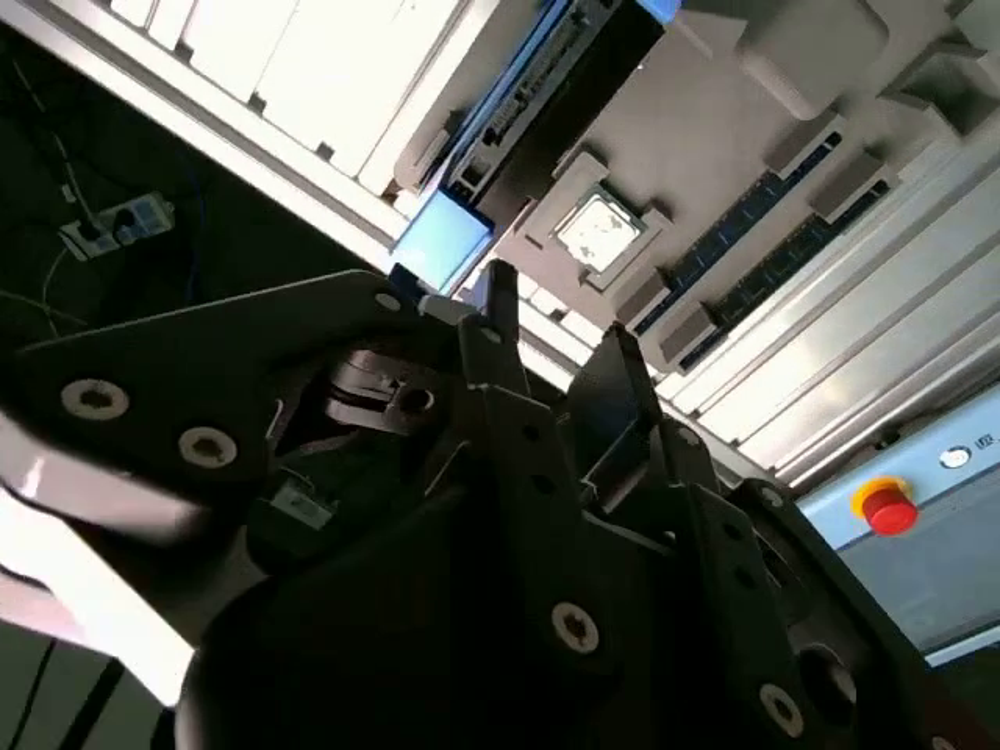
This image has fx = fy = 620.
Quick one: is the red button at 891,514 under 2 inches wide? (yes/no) yes
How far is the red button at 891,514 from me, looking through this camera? 15.3 inches
